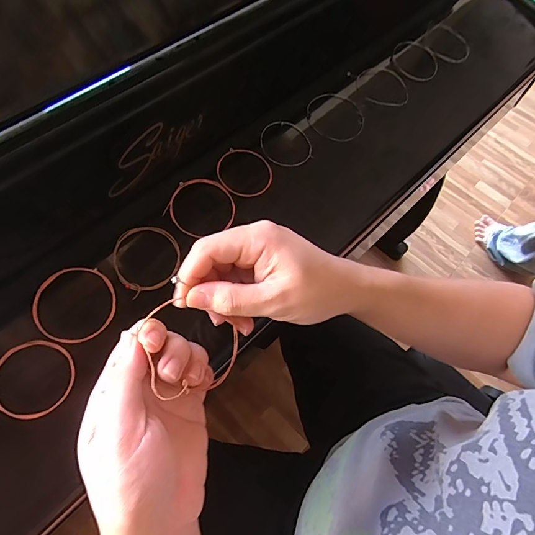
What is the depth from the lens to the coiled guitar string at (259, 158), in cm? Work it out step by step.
Edges: (216, 173), (273, 173)
Actual size across the line of sight ≈ 6.5 cm
Size in the image = 273 - 216 = 57 px
Focal length ≈ 370 px
Depth = focal length * actual size / size in the image = 370 * 6.5 / 57 = 42.2 cm
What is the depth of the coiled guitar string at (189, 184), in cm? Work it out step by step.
Edges: (163, 211), (236, 211)
Actual size across the line of sight ≈ 7.7 cm
Size in the image = 236 - 163 = 73 px
Depth = focal length * actual size / size in the image = 370 * 7.7 / 73 = 39.0 cm
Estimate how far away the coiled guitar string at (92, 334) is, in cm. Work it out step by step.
Edges: (31, 306), (117, 306)
Actual size across the line of sight ≈ 7.9 cm
Size in the image = 117 - 31 = 86 px
Depth = focal length * actual size / size in the image = 370 * 7.9 / 86 = 34.0 cm
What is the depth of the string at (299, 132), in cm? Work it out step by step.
Edges: (259, 145), (311, 145)
Actual size across the line of sight ≈ 6.3 cm
Size in the image = 311 - 259 = 52 px
Depth = focal length * actual size / size in the image = 370 * 6.3 / 52 = 44.8 cm
